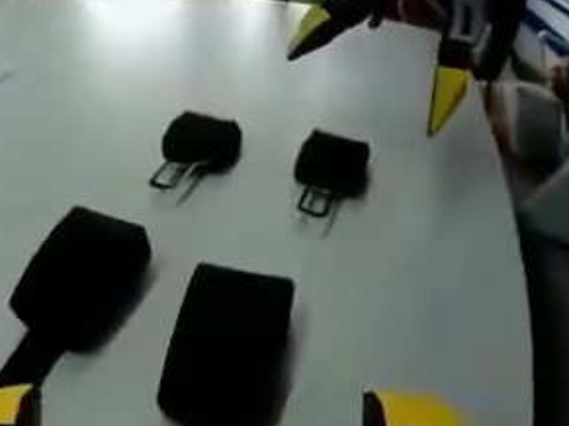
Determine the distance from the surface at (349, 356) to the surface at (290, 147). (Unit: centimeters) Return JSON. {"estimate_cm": 18.9}
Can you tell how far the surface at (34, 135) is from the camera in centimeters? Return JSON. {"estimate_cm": 32.3}
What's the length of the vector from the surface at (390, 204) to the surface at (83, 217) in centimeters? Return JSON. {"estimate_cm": 21.3}
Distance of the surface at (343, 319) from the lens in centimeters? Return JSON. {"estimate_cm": 22.7}
